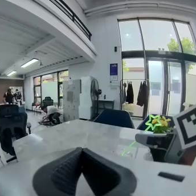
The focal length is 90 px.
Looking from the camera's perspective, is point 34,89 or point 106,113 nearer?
point 106,113

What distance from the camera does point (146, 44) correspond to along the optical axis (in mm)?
3037

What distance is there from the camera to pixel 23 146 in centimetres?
29.0

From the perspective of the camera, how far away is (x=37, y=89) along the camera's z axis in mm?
4354

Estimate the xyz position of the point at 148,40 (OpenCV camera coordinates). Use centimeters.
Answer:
(211.3, -233.0, 299.7)

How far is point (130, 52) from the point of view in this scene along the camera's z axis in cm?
322.5

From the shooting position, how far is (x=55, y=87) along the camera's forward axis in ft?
13.826

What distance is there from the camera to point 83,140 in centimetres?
44.7

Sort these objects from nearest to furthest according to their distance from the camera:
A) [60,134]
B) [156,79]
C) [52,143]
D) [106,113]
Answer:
[52,143] < [60,134] < [106,113] < [156,79]

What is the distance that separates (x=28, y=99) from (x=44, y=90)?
1.223 meters

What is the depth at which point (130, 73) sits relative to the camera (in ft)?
10.892

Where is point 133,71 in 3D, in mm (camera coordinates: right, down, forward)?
(1402, -1038, 3288)

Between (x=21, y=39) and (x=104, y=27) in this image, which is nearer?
(x=21, y=39)

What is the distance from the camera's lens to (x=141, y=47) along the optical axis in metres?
3.104

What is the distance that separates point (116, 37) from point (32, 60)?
3.302m

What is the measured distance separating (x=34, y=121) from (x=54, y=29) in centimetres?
344.9

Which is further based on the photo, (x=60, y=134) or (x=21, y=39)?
(x=21, y=39)

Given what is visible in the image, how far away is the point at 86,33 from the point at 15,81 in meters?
4.749

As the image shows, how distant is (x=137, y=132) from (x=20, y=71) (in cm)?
579.7

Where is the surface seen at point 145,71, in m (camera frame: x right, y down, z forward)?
(1.816, -1.024, 3.153)

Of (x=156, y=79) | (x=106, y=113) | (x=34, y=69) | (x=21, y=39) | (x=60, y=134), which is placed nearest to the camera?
(x=60, y=134)

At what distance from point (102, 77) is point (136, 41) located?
80.86 inches

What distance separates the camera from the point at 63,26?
1.508 metres
